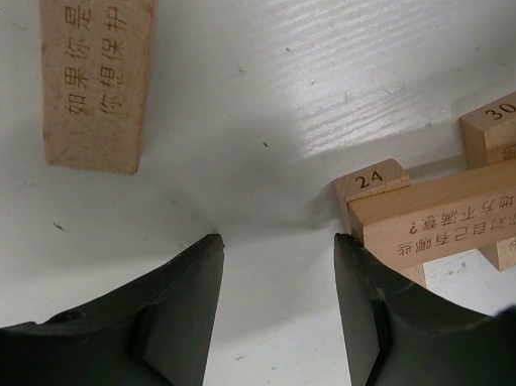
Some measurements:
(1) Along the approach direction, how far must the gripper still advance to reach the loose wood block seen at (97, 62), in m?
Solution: 0.006 meters
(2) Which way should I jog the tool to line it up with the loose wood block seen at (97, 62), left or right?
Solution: left
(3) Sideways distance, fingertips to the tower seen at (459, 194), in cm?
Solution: 6.1 centimeters to the right
